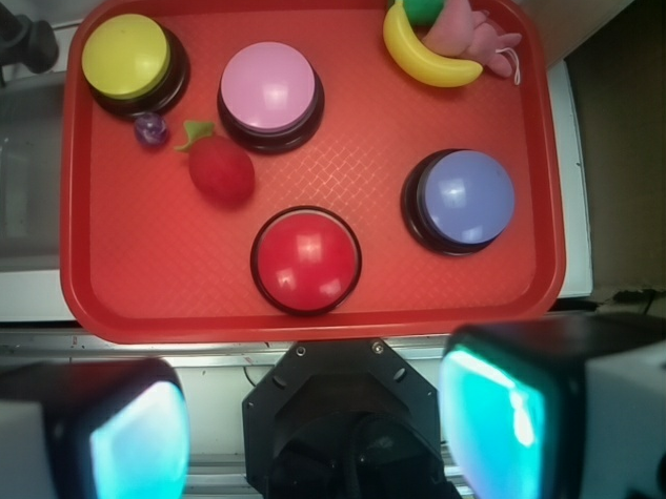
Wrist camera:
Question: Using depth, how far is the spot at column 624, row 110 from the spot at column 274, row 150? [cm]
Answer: roughly 29.2 centimetres

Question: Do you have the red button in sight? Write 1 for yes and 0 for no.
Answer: 1

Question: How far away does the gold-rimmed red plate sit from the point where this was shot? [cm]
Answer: no gold-rimmed red plate visible

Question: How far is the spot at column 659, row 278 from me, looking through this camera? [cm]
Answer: roughly 25.4 centimetres

